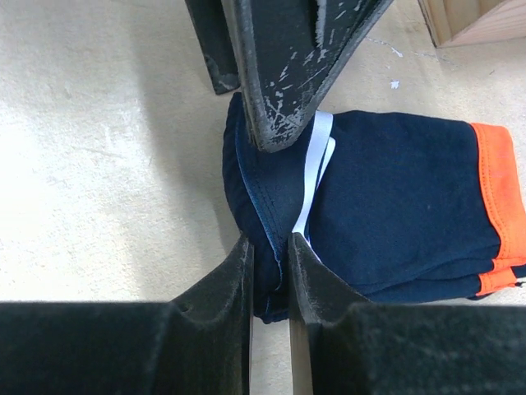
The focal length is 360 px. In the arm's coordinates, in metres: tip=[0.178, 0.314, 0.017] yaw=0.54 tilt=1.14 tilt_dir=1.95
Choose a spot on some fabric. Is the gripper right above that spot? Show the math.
Fabric: pixel (424, 234)
Spot straight below the gripper: (271, 239)
Offset right in the image ≈ 0.071 m
Offset up in the image ≈ 0.003 m
Image right, in the arm's axes = (cos(yaw), sin(yaw)) = (cos(0.54), sin(0.54)) = (0.858, 0.514)
Image up, in the arm's axes = (-sin(yaw), cos(yaw)) = (-0.514, 0.858)
Move = offset right · image right + offset up · image up = 0.071 · (0.858, 0.514) + 0.003 · (-0.514, 0.858) = (0.059, 0.039) m
Goal = tip + move = (0.178, 0.314) + (0.059, 0.039) = (0.237, 0.353) m
Distance to move = √(0.059² + 0.039²) = 0.071 m
Lined up (within 0.02 m)? 0.071 ≥ 0.02, so no
